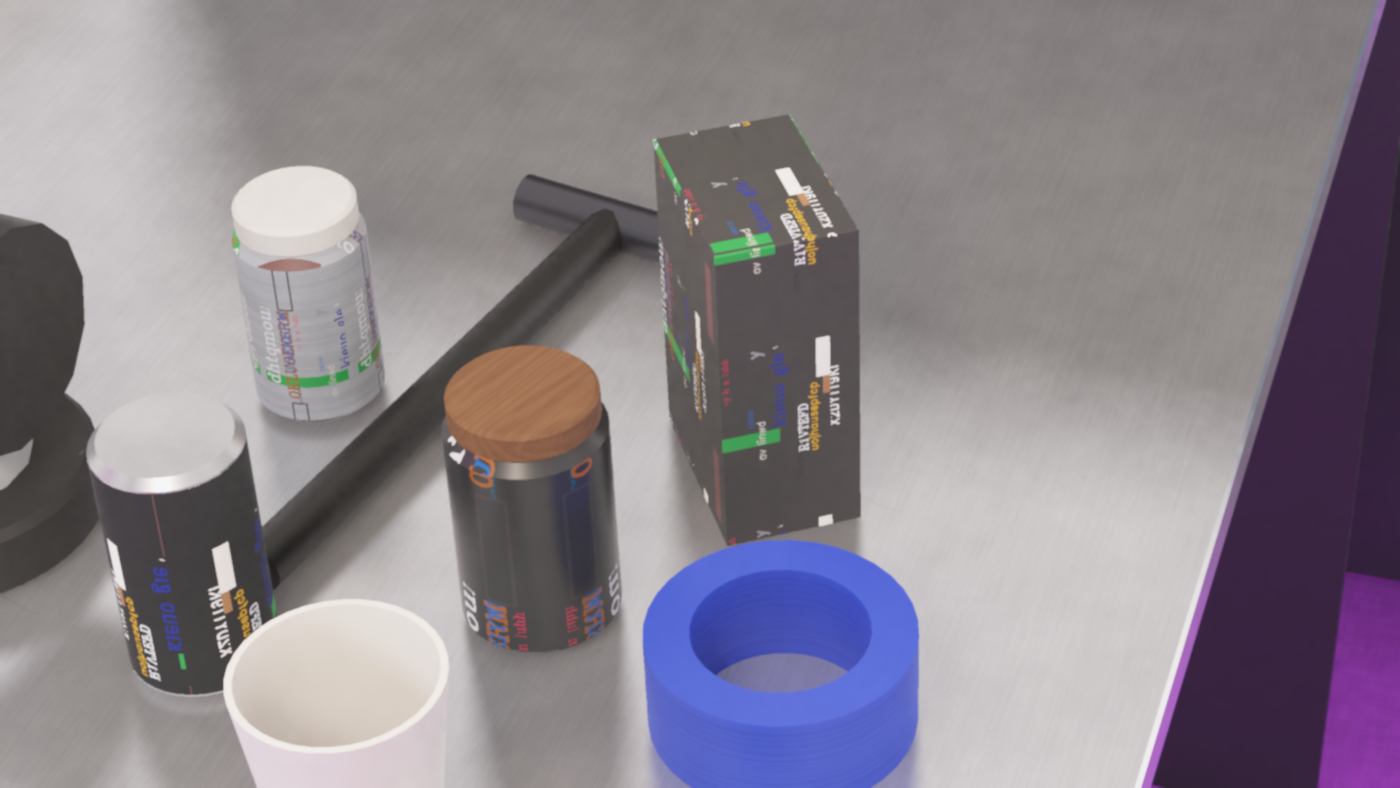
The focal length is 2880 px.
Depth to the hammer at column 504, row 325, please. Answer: 4.7 feet
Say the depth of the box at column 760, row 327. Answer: 4.1 feet
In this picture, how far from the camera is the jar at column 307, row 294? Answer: 4.4 feet
